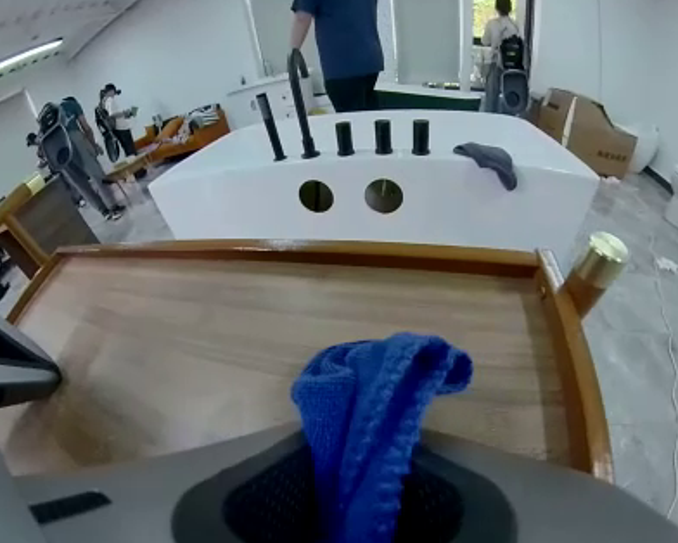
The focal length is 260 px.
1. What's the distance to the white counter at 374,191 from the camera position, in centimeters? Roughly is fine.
Around 73 centimeters.
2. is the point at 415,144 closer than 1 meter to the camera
Yes.
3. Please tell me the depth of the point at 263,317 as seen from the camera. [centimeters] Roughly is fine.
About 17 centimeters.
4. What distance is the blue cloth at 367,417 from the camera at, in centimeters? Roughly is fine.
Approximately 7 centimeters.
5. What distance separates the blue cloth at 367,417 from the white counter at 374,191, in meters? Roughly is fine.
approx 0.72 meters
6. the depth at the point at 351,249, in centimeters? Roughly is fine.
Estimated at 18 centimeters.
